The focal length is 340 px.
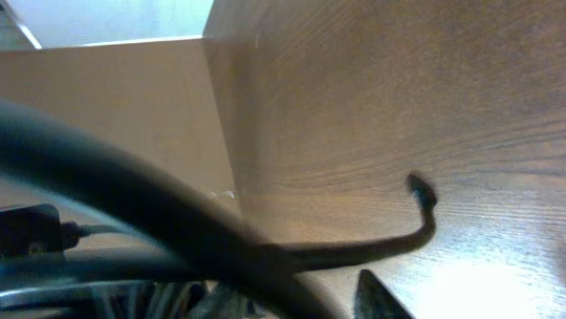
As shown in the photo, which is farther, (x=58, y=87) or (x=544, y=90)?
(x=58, y=87)

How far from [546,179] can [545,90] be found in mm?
51

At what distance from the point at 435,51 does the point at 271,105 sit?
1.117 feet

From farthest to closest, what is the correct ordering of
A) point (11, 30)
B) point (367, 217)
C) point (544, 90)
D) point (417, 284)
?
1. point (11, 30)
2. point (367, 217)
3. point (417, 284)
4. point (544, 90)

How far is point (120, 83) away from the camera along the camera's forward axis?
849 millimetres

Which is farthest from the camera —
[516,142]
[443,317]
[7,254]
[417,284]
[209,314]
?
[417,284]

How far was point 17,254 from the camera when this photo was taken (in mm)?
162

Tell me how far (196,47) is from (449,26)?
2.603 feet

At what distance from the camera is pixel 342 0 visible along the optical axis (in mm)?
334

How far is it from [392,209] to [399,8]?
0.586ft

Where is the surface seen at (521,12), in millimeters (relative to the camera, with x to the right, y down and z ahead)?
(134, -83, 186)

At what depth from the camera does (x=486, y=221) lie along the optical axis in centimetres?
23.2

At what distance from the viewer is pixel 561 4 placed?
16.8 cm

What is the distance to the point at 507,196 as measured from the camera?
21.4 centimetres

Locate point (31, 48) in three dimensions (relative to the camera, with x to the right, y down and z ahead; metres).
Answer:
(-0.570, -0.251, 0.801)

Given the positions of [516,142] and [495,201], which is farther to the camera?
[495,201]

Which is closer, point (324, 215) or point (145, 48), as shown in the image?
point (324, 215)

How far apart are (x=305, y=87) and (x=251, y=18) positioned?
20.3 centimetres

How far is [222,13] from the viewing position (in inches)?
27.72

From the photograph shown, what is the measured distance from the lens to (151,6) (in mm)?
723

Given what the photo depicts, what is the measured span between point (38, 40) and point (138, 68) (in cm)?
20.5

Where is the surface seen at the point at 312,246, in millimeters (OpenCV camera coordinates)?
(47, 134, 522)

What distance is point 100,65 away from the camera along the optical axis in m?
0.839
